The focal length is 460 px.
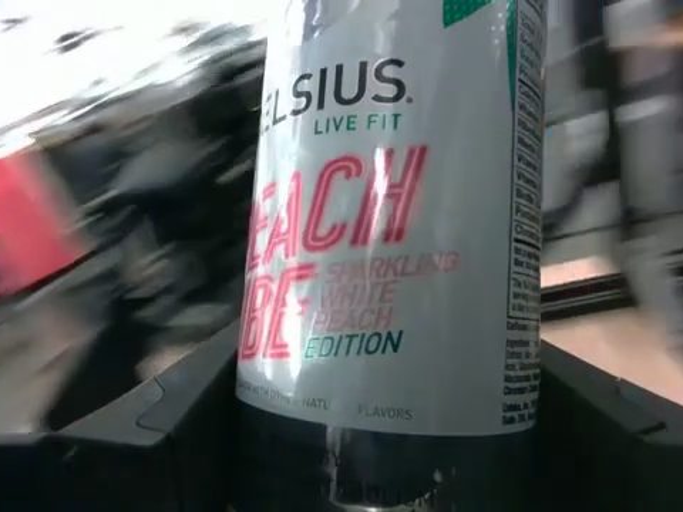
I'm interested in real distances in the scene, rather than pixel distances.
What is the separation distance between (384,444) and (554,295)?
2.622ft

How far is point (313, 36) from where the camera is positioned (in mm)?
74

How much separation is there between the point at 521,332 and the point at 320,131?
0.043m

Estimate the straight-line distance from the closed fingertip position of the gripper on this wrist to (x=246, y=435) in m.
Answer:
0.044

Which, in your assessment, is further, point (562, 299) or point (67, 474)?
point (562, 299)

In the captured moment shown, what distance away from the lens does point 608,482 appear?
66mm

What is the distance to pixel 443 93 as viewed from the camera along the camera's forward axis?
0.223 feet

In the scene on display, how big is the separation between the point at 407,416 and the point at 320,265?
0.025 m

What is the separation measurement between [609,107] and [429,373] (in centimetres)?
70.3

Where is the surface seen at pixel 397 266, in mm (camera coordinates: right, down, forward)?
(8, 2, 66)

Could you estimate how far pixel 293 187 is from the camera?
0.237 feet

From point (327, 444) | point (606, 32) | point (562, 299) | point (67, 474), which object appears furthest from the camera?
point (562, 299)

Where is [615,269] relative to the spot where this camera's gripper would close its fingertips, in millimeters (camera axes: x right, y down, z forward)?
(441, 2, 652)

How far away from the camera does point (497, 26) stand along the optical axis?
7.1 centimetres

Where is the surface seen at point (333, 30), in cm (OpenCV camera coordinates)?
(-0.1, -3.5, 7.2)

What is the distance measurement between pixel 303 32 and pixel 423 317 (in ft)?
0.163

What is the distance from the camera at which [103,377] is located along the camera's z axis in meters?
0.238

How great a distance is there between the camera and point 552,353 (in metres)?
0.086

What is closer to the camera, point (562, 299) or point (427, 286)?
point (427, 286)

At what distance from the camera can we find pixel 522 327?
0.071 m

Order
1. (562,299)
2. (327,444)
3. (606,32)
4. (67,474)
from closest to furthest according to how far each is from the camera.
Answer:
(67,474), (327,444), (606,32), (562,299)

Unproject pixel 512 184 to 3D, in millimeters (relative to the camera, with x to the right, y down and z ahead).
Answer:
(26, -11, 70)

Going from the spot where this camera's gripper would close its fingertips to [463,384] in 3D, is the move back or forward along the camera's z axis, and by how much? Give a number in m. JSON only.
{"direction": "back", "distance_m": 0.044}

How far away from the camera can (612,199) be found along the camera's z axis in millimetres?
683

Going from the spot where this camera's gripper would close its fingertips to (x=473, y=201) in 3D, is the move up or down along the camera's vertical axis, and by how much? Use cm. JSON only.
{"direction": "up", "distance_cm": 2.8}

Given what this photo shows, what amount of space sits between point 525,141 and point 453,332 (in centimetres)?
3.2
